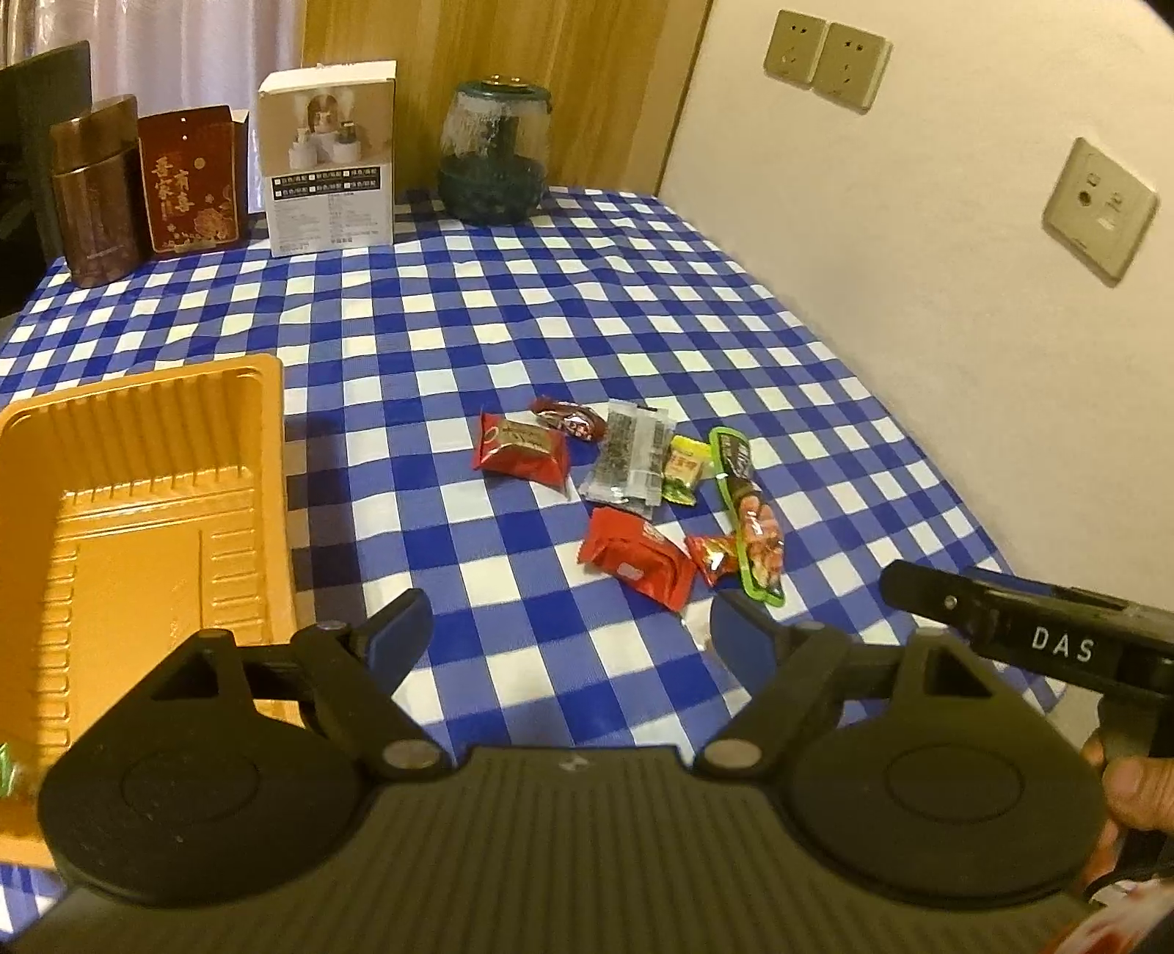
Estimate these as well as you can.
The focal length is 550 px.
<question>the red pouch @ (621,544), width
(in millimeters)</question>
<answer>34 millimeters.</answer>
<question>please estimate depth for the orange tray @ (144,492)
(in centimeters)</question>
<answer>27.2 centimeters.</answer>
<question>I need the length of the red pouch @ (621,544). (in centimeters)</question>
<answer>6.6 centimeters.</answer>
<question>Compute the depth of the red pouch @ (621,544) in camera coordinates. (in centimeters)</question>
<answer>29.0 centimeters.</answer>
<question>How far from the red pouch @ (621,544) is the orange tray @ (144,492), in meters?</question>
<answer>0.301 meters.</answer>
